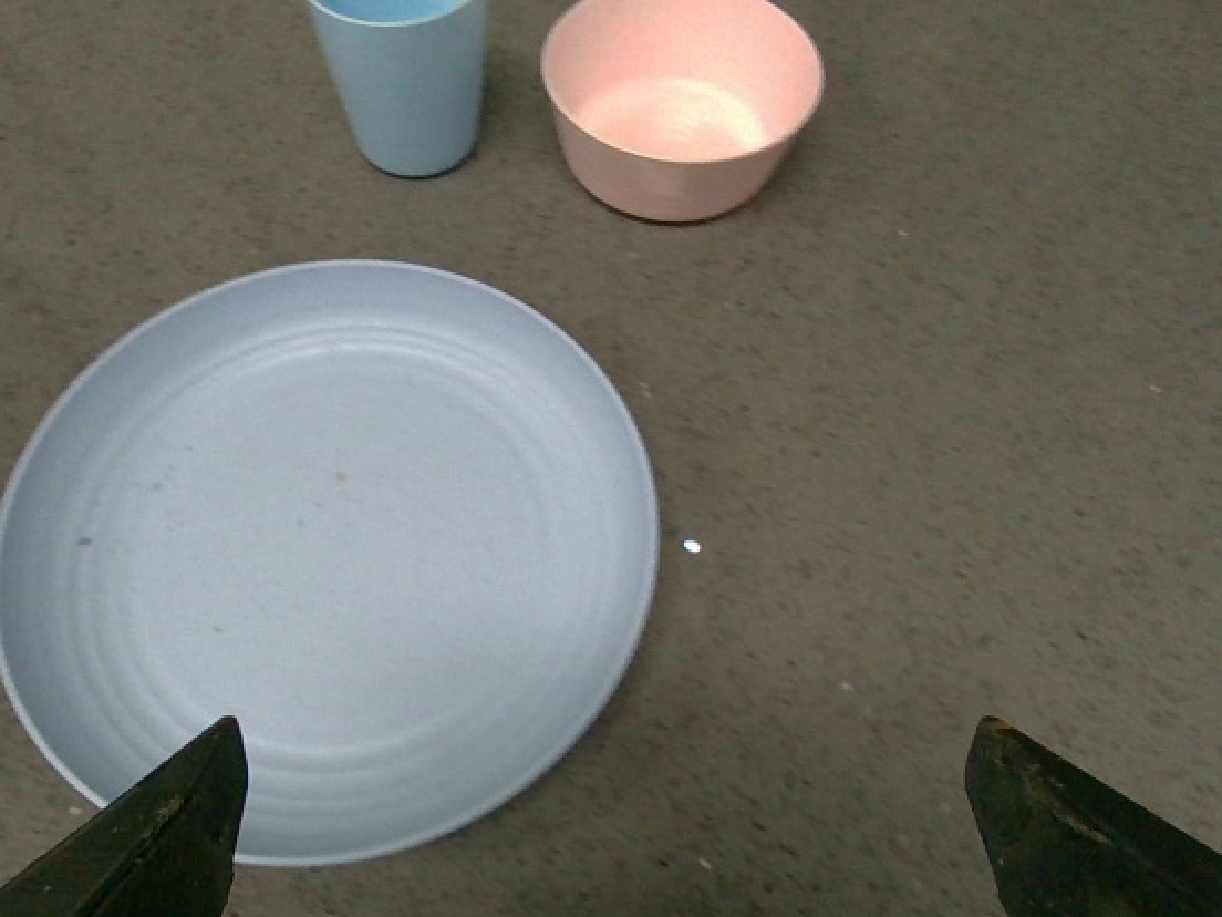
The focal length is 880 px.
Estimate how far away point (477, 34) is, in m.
0.356
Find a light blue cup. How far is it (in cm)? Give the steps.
Position in the image: (399, 76)
Edge pixels: (337, 89), (481, 89)
Apparent span = 481 − 337 = 144 px
True span ≈ 6.1 cm
Distance = focal length × true span ÷ apparent span = 880 × 6.1 ÷ 144 = 37.3 cm
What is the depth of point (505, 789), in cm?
25.4
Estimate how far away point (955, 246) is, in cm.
38.4
